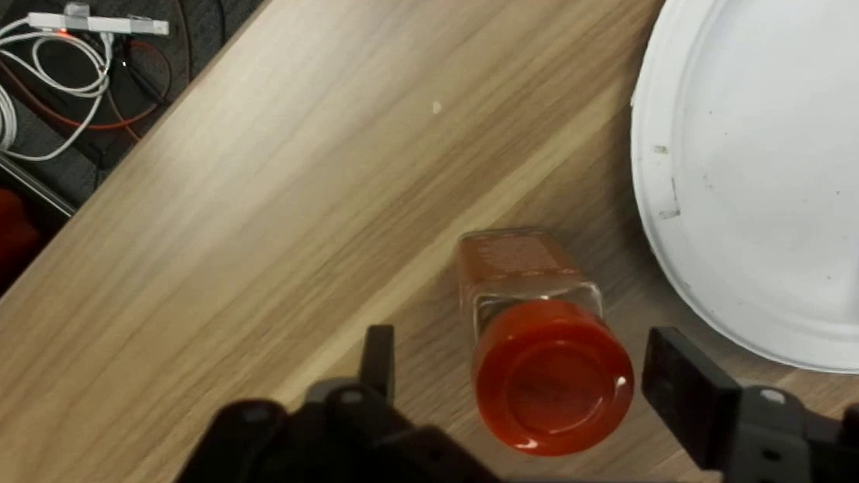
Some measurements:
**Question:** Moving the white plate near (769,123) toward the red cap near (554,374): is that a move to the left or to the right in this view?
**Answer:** left

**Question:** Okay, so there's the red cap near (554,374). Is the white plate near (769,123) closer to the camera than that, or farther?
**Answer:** farther

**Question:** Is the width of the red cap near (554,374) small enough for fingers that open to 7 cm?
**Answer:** yes

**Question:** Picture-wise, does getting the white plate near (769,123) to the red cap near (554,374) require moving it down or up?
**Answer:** down

